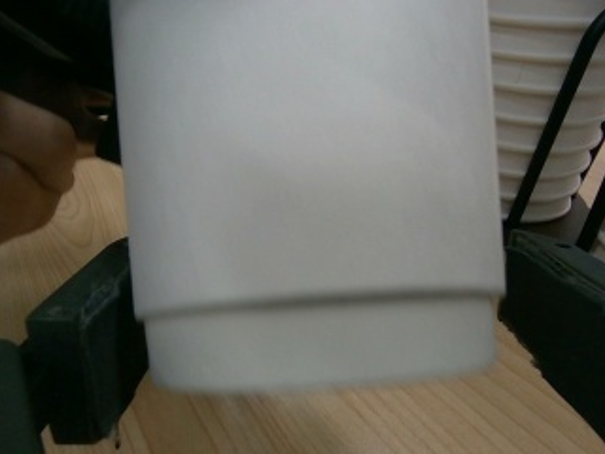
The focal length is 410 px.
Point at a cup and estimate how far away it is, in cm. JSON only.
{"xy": [305, 190], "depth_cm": 5.6}
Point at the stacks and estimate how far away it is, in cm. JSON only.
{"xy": [539, 114], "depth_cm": 20.0}
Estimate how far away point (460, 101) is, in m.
0.062
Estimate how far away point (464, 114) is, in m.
0.062
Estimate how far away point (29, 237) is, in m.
0.243
